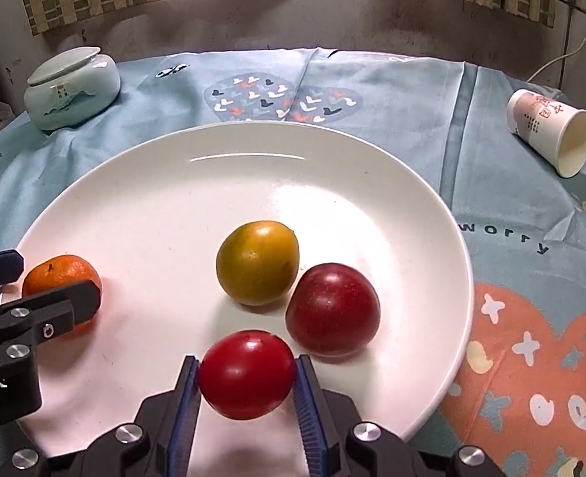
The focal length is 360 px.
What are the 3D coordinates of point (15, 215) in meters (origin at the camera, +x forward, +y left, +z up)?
(0.244, 0.244, 0.028)

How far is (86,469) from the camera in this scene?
0.051 metres

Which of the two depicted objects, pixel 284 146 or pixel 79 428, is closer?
pixel 79 428

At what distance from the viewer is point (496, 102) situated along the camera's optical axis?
0.367 meters

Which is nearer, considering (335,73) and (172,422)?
(172,422)

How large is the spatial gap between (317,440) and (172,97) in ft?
1.312

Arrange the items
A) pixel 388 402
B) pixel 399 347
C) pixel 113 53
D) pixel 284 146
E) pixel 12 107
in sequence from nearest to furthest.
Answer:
1. pixel 388 402
2. pixel 399 347
3. pixel 284 146
4. pixel 113 53
5. pixel 12 107

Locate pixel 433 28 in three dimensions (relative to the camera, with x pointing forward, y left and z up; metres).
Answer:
(0.773, -0.387, 0.561)

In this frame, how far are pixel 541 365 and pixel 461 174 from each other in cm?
16.0

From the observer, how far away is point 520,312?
169mm

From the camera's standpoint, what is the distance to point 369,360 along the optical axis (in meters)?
0.150

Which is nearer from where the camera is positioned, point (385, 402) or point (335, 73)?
point (385, 402)

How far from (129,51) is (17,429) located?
3.849ft

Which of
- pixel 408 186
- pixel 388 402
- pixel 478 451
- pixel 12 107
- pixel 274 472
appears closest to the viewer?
pixel 478 451

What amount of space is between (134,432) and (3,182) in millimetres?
361

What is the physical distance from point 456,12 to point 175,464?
3.386 ft

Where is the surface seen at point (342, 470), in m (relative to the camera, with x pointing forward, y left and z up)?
(0.065, -0.012, -0.050)

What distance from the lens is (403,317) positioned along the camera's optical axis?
164mm

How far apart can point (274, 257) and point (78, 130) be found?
0.353m

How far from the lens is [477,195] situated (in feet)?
0.793

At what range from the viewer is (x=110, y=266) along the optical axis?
19.7 cm

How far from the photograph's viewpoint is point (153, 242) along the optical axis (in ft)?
0.691

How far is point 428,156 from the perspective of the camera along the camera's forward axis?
274mm
